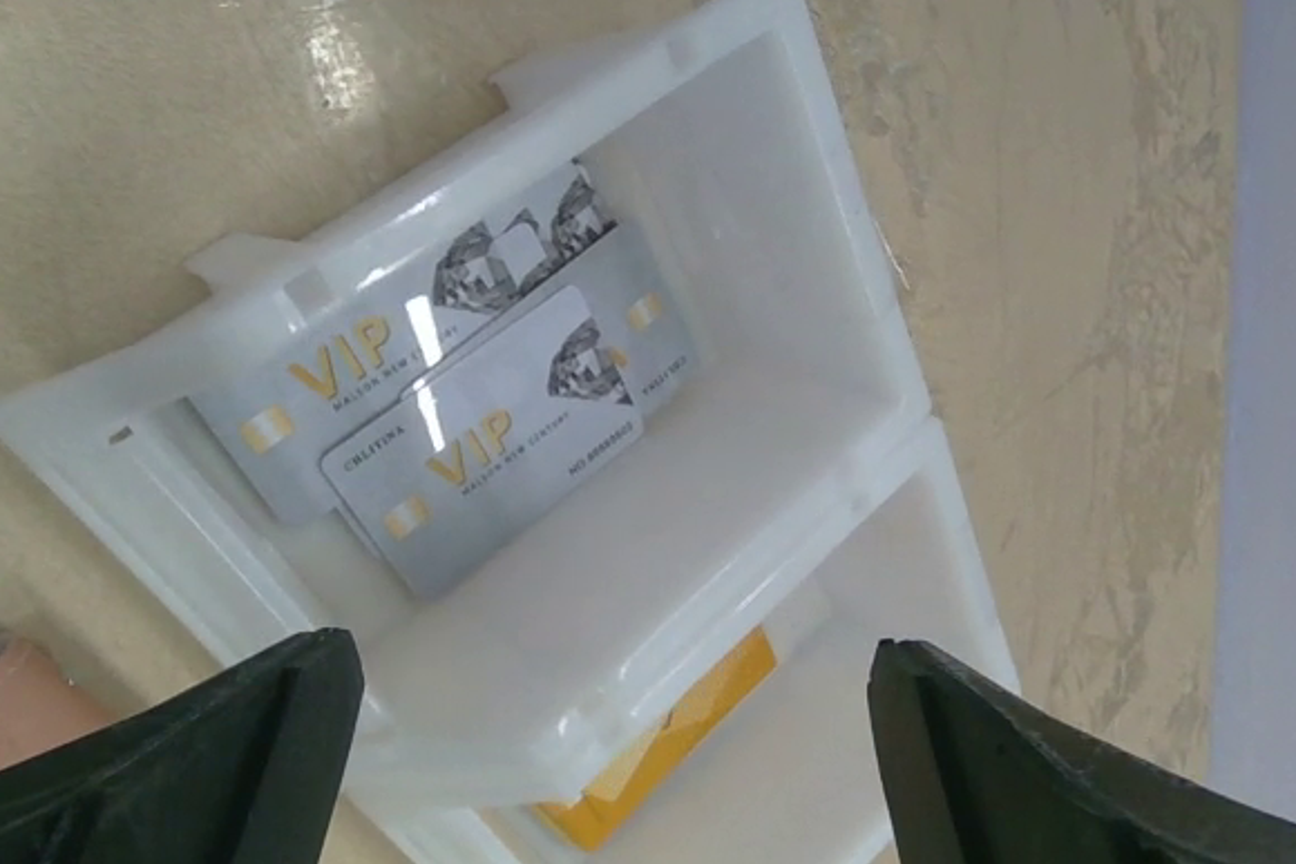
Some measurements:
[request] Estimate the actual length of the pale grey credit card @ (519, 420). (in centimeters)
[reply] It's about 8.7 centimeters long.
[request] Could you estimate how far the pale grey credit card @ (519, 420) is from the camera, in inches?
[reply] 10.8 inches from the camera.
